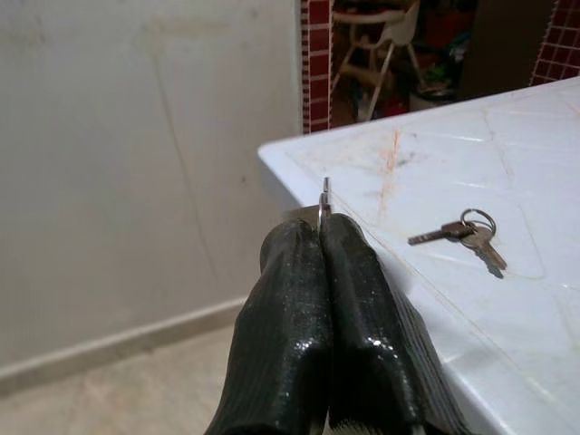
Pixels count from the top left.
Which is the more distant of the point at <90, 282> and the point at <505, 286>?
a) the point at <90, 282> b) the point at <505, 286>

a)

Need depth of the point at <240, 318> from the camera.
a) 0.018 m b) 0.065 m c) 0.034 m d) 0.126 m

b)

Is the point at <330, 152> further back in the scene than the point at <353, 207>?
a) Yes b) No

a)

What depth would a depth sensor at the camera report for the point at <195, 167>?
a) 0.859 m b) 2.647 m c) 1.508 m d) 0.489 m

a)

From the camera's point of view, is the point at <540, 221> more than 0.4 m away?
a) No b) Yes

a)

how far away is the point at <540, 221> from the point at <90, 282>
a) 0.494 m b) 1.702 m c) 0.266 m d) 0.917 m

d)

